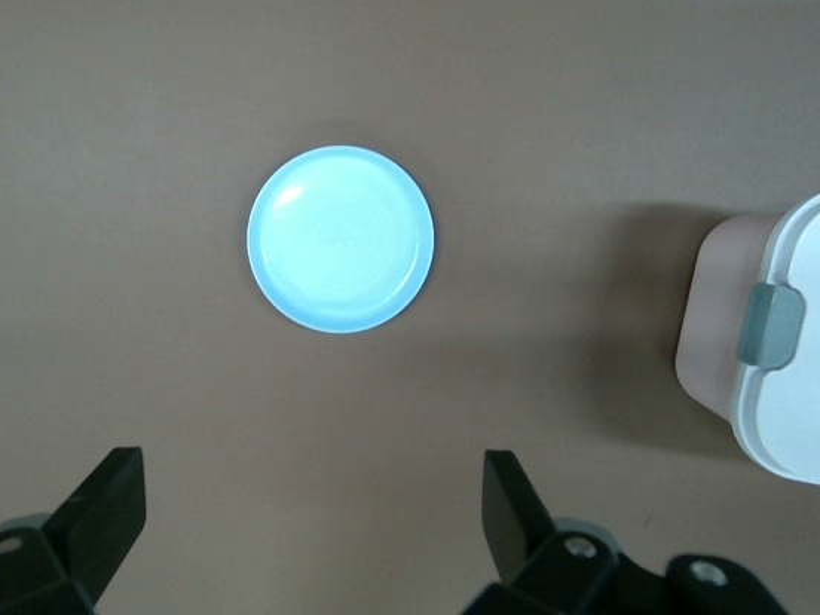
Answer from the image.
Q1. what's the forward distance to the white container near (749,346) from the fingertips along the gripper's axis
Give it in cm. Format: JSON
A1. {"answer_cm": 28.5}

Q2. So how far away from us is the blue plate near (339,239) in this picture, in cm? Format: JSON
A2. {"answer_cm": 58.7}

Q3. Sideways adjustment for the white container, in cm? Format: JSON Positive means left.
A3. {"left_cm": -32.5}

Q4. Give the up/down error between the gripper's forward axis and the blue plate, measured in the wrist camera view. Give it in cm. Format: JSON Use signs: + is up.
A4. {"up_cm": 5.0}

